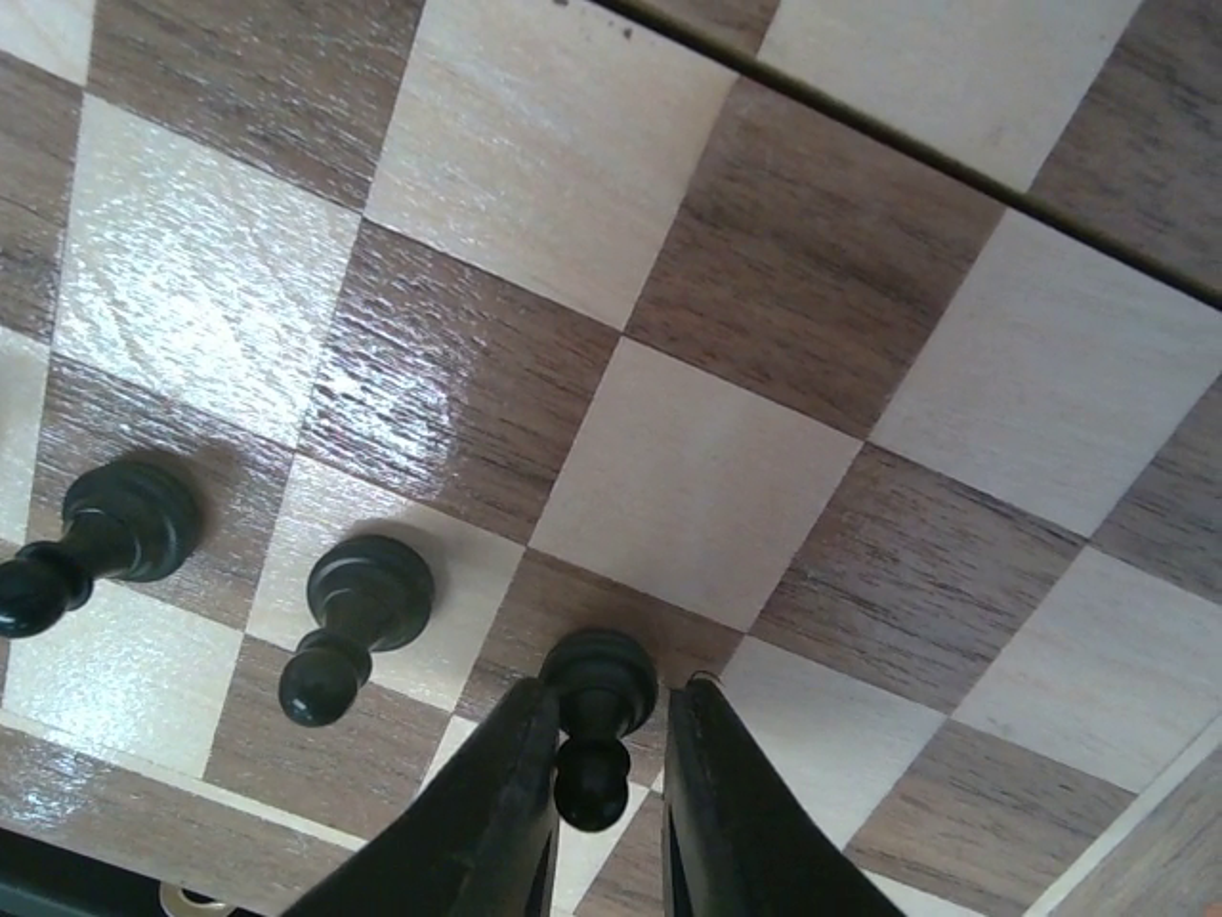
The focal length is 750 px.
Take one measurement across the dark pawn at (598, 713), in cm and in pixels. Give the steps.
True size: about 2.4 cm
Edge pixels: (598, 631), (598, 830)
Apparent size = 830 - 631 = 199 px
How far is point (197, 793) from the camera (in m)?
0.114
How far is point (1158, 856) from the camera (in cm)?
10.7
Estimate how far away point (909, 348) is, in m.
0.082
